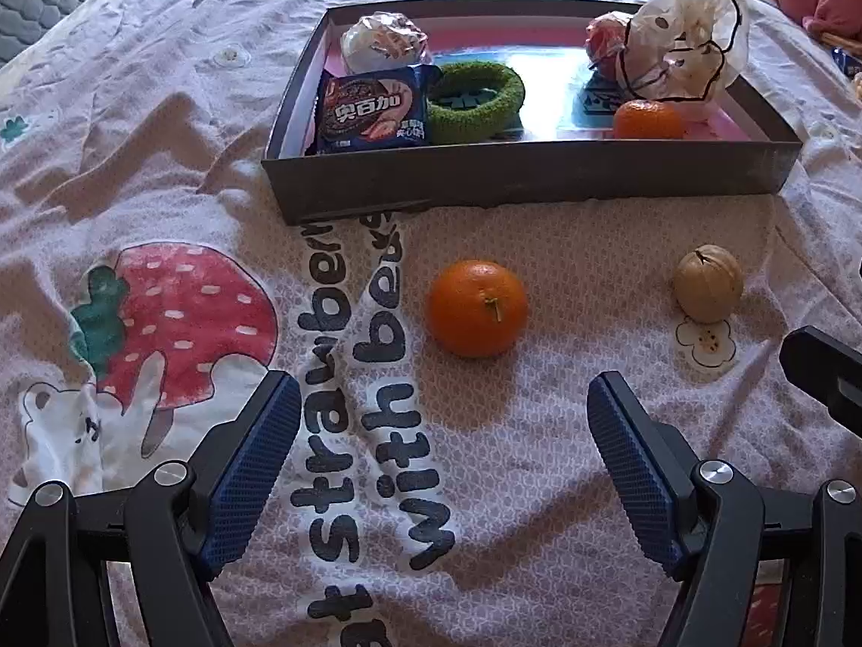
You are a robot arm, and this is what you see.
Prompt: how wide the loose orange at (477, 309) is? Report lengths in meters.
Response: 0.040 meters.

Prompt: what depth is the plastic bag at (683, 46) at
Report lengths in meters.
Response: 0.259 meters.

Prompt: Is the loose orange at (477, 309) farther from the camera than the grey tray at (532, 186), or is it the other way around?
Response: The grey tray.

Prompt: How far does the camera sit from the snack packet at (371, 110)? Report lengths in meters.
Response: 0.226 meters.

